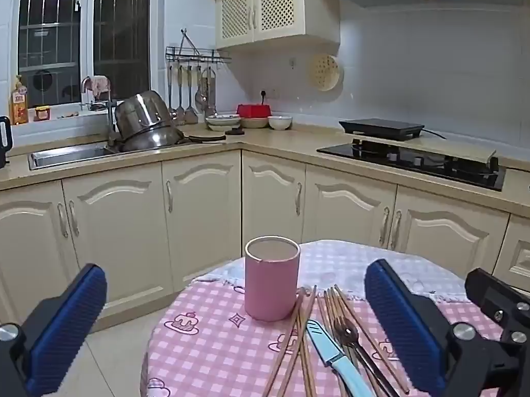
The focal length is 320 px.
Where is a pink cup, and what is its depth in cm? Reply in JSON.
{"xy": [272, 296], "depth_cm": 43.2}
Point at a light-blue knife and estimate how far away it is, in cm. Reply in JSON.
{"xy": [329, 352], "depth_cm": 35.8}
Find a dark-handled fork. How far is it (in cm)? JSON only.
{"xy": [347, 331], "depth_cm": 38.9}
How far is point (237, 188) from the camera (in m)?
1.604
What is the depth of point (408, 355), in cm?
7.5
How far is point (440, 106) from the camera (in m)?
1.247
